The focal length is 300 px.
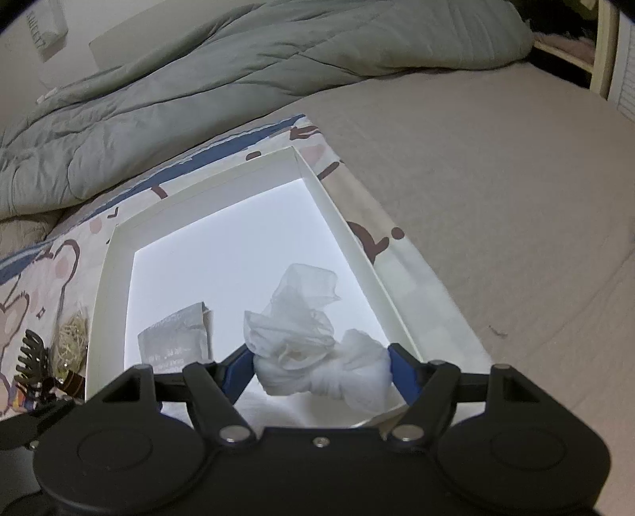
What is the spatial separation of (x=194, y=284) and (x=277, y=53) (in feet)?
1.736

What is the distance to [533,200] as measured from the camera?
29.8cm

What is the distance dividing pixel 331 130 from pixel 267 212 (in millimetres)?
224

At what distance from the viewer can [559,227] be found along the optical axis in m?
0.266

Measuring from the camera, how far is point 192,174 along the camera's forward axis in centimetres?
42.6

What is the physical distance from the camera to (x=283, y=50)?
0.500 meters

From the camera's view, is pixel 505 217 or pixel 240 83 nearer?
pixel 505 217

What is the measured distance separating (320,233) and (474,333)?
18.2cm

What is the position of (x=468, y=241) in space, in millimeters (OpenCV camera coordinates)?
(151, -36, 282)

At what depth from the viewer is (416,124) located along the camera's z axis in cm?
43.7

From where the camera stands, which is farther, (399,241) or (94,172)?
(94,172)

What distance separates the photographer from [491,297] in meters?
0.240

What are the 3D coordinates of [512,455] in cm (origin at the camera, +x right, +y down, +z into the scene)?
(3.8, 3.6, 4.2)

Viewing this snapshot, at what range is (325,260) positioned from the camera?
0.285m

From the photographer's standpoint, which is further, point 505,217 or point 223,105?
point 223,105

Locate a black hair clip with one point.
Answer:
[32,349]

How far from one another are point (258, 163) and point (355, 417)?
302mm

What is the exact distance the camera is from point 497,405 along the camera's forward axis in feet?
0.198
